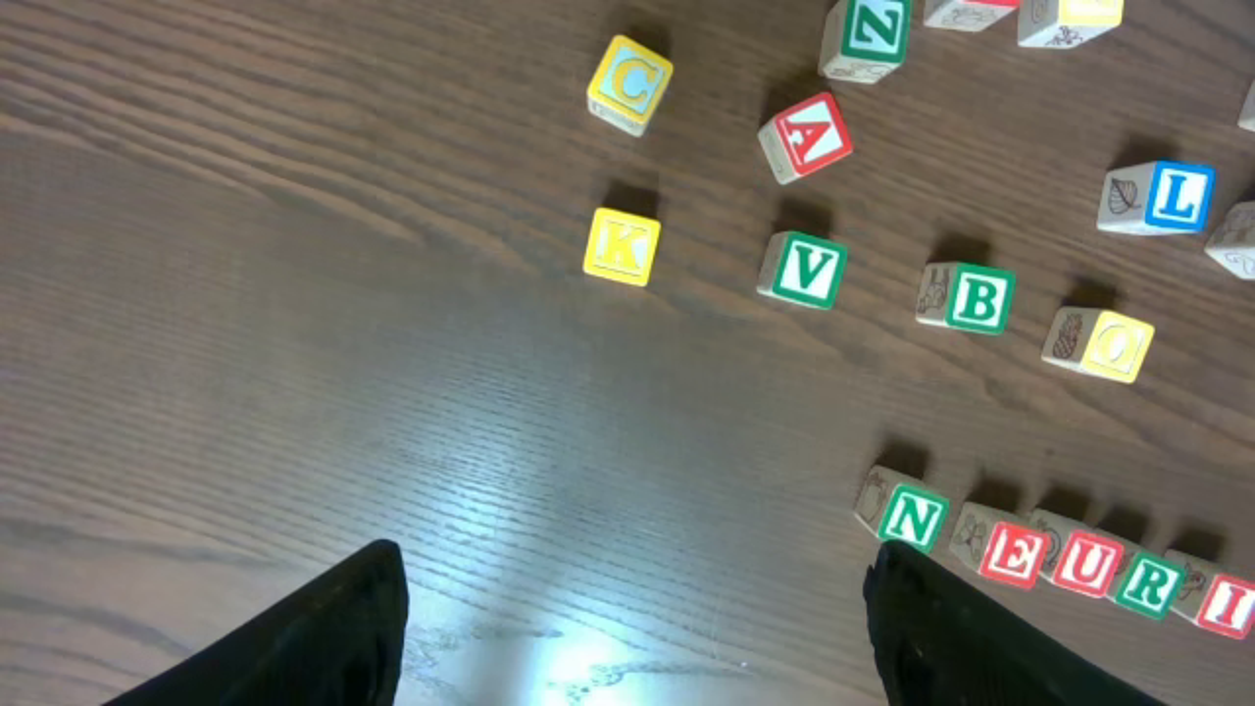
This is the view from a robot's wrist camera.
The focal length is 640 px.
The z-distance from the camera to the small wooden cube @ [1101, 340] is 30.4 cm.
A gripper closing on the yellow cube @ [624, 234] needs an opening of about 3.0 cm.
